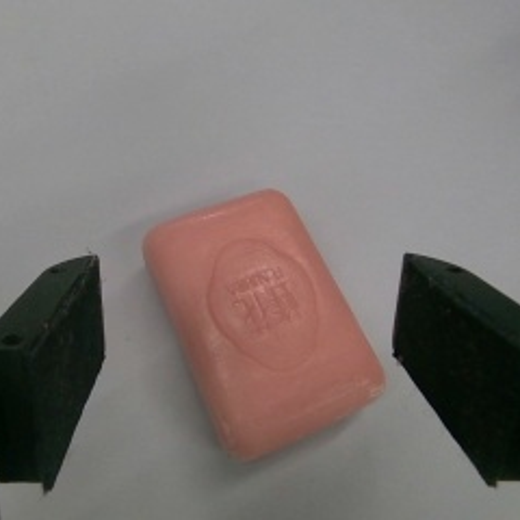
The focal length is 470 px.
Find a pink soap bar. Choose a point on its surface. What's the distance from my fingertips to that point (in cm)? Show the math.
Where the fingertips would meet: at (241, 291), depth: about 11.4 cm
Pink soap bar: at (282, 360), depth: about 13.9 cm
Ahead = object depth - fingertip depth = 13.9 - 11.4 = 2.5 cm
Right of the fingertips: about 1.4 cm
Down from the fingertips: about 2.2 cm
Straight-line distance = sqrt(ahead^2 + right^2 + down^2) = sqrt(2.5^2 + 1.4^2 + 2.2^2) = 3.6 cm
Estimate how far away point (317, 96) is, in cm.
21.6
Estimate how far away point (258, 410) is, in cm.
13.4
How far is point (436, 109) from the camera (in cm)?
22.0
